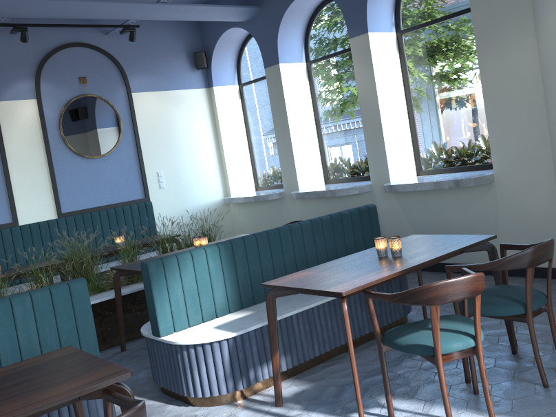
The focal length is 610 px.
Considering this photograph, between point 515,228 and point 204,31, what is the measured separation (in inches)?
219

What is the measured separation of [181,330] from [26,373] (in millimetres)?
1544

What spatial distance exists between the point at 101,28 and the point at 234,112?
2.31 m

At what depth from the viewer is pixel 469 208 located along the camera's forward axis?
609 centimetres

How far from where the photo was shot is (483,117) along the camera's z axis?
20.8 ft

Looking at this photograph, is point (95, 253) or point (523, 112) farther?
point (95, 253)

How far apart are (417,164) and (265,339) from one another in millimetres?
3786

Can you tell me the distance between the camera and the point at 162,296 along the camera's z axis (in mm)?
3991

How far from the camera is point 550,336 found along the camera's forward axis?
4121mm

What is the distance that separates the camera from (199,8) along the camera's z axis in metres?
7.45

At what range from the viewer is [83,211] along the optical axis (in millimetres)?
8005

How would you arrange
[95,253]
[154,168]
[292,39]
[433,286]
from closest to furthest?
[433,286]
[95,253]
[292,39]
[154,168]

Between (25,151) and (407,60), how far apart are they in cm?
476

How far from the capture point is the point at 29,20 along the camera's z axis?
7670 mm

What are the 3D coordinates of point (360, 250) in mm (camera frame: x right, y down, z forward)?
(698, 349, 5140)

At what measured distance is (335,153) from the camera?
813 centimetres

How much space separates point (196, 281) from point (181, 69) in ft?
18.1

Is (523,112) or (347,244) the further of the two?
(523,112)

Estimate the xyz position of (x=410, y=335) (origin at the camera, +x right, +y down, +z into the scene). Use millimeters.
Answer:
(680, 651, 3145)

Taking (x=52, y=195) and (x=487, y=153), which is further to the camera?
(x=52, y=195)

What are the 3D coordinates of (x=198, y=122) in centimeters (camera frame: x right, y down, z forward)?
(-119, -130, 914)

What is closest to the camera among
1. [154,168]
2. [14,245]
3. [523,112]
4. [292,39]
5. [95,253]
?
[523,112]

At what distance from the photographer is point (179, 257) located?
4083mm
